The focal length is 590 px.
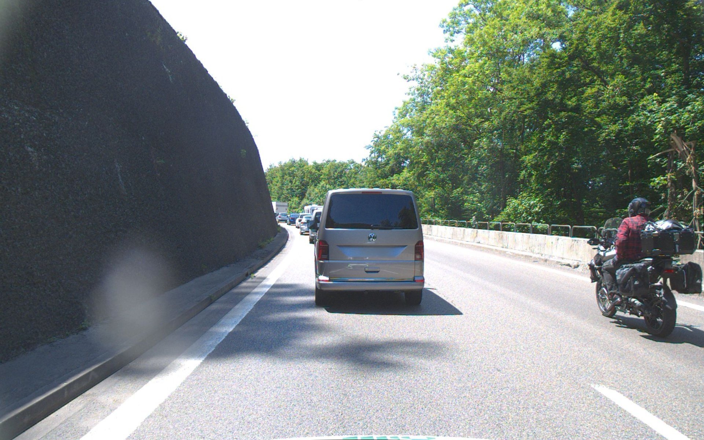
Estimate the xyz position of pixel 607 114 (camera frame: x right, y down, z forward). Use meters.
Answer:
(10.62, -4.12, 25.20)

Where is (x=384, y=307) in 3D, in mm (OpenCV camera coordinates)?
(450, 1485, 10177)

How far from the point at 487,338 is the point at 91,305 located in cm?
504

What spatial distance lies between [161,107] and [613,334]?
34.9 ft

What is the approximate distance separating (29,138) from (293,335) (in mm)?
3925

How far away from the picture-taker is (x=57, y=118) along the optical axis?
7916 millimetres

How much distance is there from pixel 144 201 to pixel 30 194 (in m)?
3.88

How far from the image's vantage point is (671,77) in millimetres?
28974

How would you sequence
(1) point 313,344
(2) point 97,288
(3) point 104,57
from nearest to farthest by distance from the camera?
(1) point 313,344
(2) point 97,288
(3) point 104,57

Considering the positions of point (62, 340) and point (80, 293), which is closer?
point (62, 340)

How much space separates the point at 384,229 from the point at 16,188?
509cm

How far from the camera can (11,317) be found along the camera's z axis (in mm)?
5709

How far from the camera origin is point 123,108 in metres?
10.9

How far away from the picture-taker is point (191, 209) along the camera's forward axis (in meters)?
13.9

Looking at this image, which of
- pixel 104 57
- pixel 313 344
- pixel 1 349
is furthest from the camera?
pixel 104 57

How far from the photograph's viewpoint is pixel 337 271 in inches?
367

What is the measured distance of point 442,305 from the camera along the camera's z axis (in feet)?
33.5

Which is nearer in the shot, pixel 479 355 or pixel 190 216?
pixel 479 355

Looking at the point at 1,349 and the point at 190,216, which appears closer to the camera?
the point at 1,349

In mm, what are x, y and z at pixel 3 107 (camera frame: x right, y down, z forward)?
(-3963, -1159, 6627)

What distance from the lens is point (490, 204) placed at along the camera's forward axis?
1661 inches

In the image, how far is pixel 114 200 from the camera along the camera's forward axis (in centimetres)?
921

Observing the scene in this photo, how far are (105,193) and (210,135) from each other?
35.4 feet
